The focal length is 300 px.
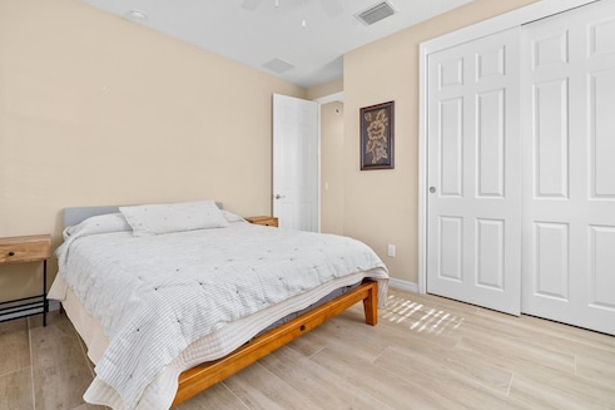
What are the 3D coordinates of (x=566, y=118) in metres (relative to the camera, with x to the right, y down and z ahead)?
(1.94, -0.65, 2.12)

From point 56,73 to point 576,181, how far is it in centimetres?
424

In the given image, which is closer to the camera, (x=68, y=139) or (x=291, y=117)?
(x=68, y=139)

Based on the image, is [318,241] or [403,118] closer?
[318,241]

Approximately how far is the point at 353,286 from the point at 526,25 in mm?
2481

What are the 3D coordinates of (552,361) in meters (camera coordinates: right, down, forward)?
(1.46, 0.92, 1.76)

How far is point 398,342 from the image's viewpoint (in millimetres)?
2022

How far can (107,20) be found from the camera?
2835mm

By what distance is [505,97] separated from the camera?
7.77 feet

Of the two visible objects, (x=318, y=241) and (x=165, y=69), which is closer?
(x=318, y=241)

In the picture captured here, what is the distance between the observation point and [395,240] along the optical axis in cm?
317

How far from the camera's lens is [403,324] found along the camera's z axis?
2.30 meters

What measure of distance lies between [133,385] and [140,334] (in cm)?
16

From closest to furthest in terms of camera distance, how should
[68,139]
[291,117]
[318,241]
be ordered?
[318,241] < [68,139] < [291,117]

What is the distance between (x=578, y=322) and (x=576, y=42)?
6.71ft

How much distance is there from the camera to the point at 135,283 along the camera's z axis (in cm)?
136

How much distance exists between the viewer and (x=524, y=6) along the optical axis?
7.29 feet

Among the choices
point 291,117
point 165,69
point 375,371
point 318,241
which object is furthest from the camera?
point 291,117

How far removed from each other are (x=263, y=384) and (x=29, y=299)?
85.8 inches

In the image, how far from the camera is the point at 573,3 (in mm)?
2004

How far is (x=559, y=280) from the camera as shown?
2211mm

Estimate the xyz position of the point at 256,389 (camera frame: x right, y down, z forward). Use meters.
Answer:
(-0.26, 0.93, 1.60)

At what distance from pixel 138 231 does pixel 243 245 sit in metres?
1.07
